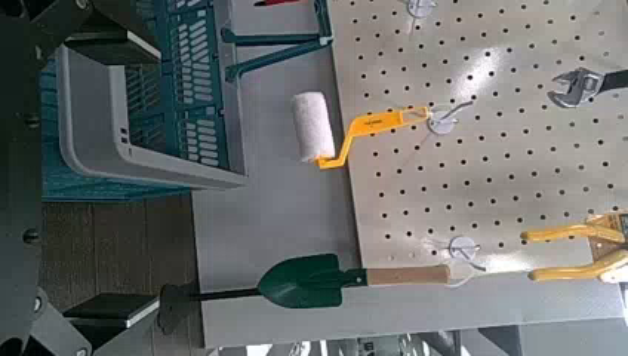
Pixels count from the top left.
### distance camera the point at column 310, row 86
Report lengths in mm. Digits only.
507

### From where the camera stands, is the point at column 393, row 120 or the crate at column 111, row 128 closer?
crate at column 111, row 128

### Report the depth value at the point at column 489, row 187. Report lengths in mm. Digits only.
431

